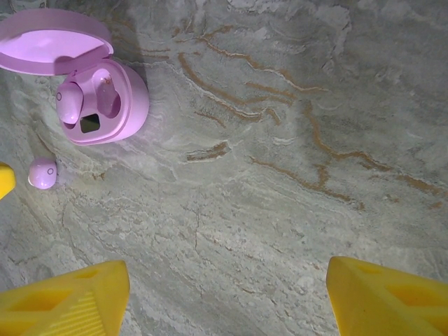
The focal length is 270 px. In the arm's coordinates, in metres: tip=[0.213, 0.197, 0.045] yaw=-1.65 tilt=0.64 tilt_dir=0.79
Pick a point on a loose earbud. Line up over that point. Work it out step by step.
Loose earbud: at (43, 172)
Where the gripper would land: (262, 245)
Gap right in the picture ≈ -0.149 m
Gap up in the picture ≈ 0.030 m
Picture right, in the arm's axes = (cos(yaw), sin(yaw)) = (cos(-1.65), sin(-1.65)) = (-0.079, -0.997)
Picture up, in the arm's axes = (-sin(yaw), cos(yaw)) = (0.997, -0.079)
Move = gap right × picture right + gap up × picture up = -0.149 × (-0.079, -0.997) + 0.030 × (0.997, -0.079) = (0.042, 0.146) m
Target = tip + move = (0.213, 0.197) + (0.042, 0.146) = (0.255, 0.343) m
Distance to move = √(0.042² + 0.146²) = 0.152 m
Lined up already (within 0.02 m)? 0.152 ≥ 0.02, so no
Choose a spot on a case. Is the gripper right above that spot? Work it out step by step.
Case: at (129, 98)
Where the gripper would land: (262, 245)
Gap right in the picture ≈ -0.058 m
Gap up in the picture ≈ 0.068 m
Picture right, in the arm's axes = (cos(yaw), sin(yaw)) = (cos(-1.65), sin(-1.65)) = (-0.079, -0.997)
Picture up, in the arm's axes = (-sin(yaw), cos(yaw)) = (0.997, -0.079)
Move = gap right × picture right + gap up × picture up = -0.058 × (-0.079, -0.997) + 0.068 × (0.997, -0.079) = (0.072, 0.052) m
Target = tip + move = (0.213, 0.197) + (0.072, 0.052) = (0.285, 0.249) m
Distance to move = √(0.072² + 0.052²) = 0.089 m
Lined up (within 0.02 m)? 0.089 ≥ 0.02, so no
